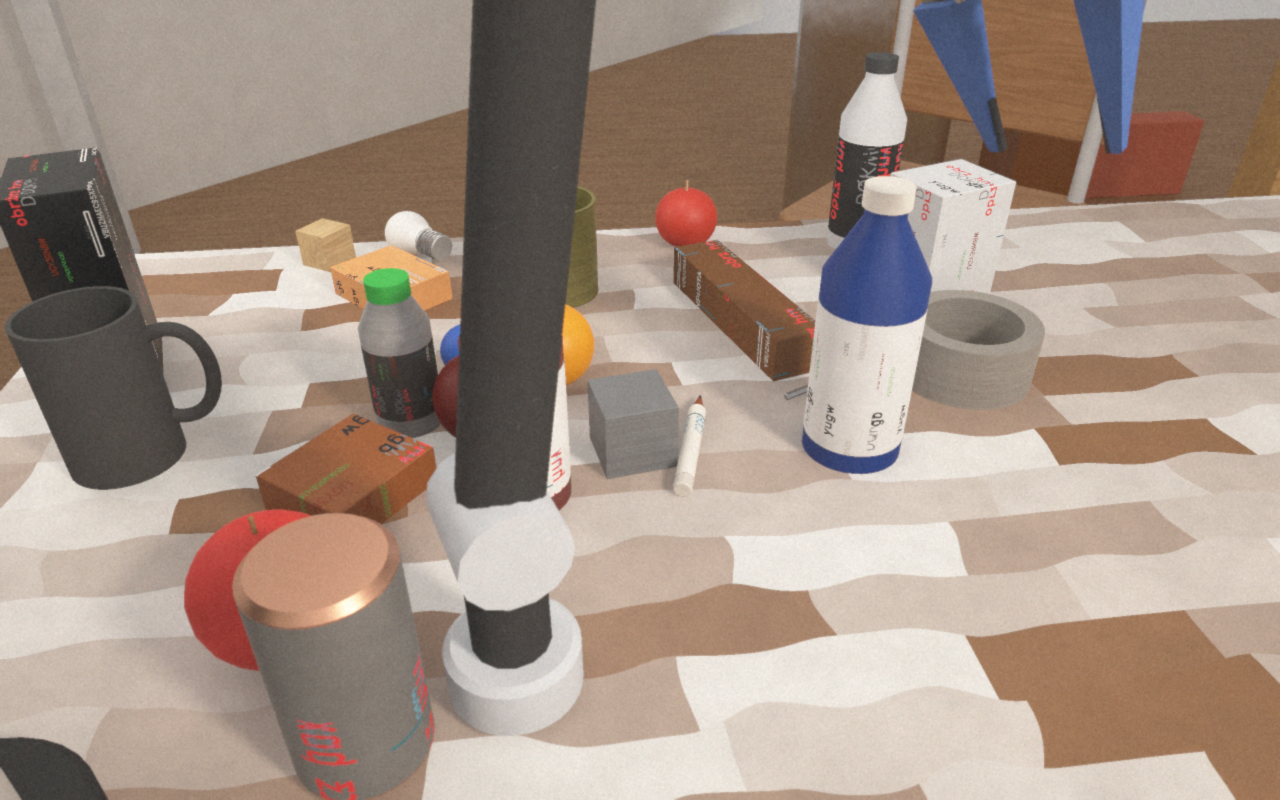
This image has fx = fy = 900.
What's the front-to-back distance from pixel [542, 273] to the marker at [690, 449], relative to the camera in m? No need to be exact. 0.29 m
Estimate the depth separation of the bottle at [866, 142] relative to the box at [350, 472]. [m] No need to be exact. 0.28 m
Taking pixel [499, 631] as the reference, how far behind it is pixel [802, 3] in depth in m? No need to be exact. 1.97 m
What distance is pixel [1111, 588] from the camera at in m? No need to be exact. 0.52 m
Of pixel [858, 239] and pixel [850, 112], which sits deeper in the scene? pixel [850, 112]
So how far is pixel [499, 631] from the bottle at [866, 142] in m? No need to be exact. 0.62 m
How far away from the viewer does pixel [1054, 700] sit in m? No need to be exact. 0.46 m
